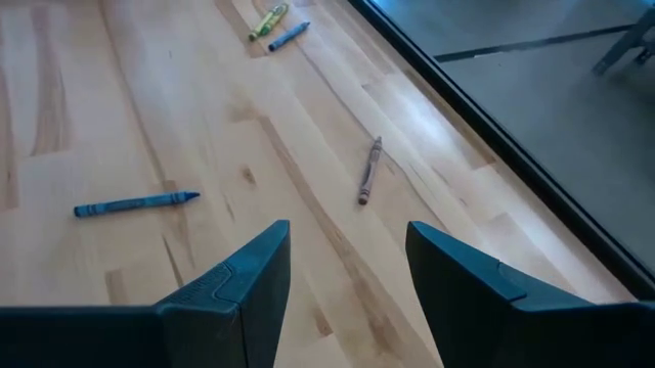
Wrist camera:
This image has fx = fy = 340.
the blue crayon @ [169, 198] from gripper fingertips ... 21.9 cm
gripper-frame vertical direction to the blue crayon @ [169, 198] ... down
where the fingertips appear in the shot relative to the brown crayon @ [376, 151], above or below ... below
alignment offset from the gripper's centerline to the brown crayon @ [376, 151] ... right by 4.3 cm, down by 3.7 cm
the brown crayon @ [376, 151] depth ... 35.5 cm
